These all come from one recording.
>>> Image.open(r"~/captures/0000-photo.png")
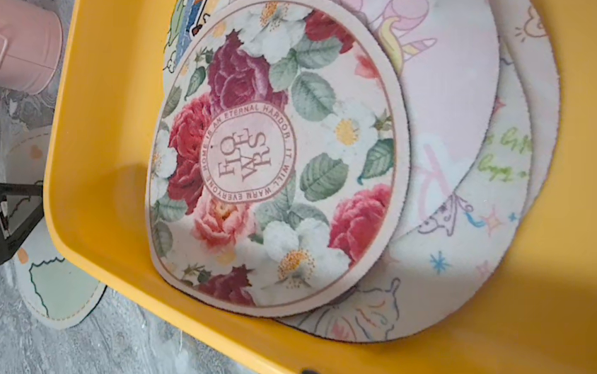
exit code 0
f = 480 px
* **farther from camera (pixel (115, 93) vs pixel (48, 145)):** pixel (48, 145)
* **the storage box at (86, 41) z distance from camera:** 33.1cm
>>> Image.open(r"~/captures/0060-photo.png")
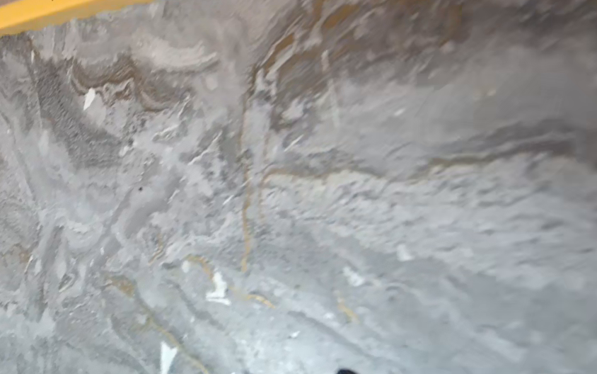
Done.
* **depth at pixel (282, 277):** 20.0cm
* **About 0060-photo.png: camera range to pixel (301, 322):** 19.9cm
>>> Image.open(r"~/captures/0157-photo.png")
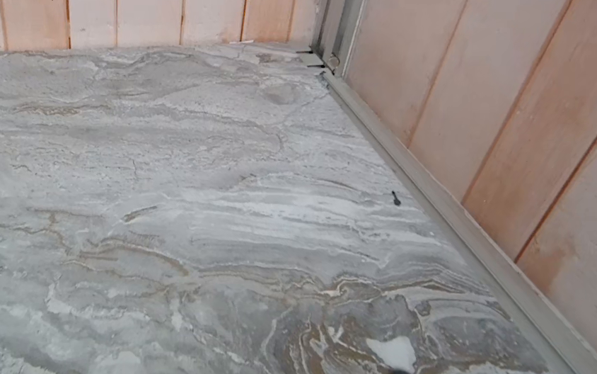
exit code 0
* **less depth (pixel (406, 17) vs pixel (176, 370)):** pixel (176, 370)
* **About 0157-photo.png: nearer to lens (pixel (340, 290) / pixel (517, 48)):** pixel (340, 290)
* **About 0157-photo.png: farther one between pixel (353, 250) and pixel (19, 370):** pixel (353, 250)
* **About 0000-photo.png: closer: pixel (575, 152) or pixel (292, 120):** pixel (575, 152)
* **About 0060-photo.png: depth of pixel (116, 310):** 25.0cm
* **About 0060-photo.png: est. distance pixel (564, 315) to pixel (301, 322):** 8.1cm
